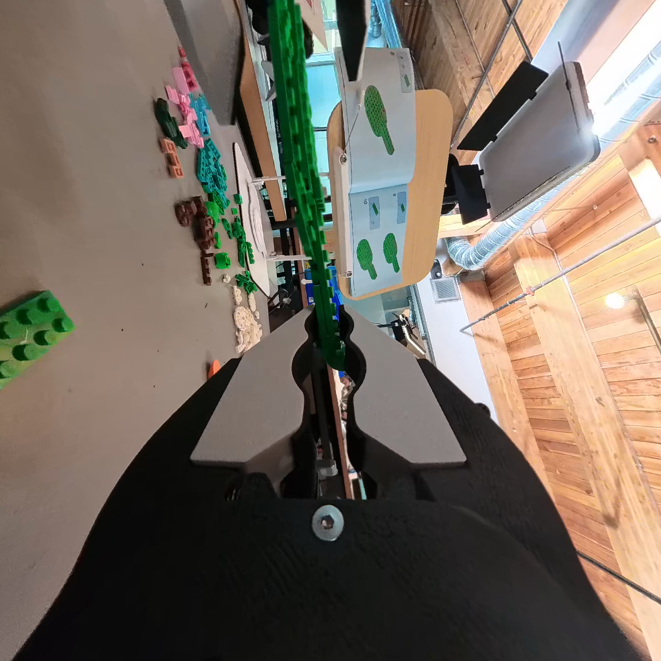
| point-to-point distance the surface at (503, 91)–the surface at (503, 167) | 16.5 centimeters |
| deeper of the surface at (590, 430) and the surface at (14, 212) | The surface at (590, 430) |
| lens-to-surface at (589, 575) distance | 314.0 centimeters |
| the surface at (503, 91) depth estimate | 60.8 centimeters |
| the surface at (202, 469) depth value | 6.3 centimeters |
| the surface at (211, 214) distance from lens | 25.0 centimeters |
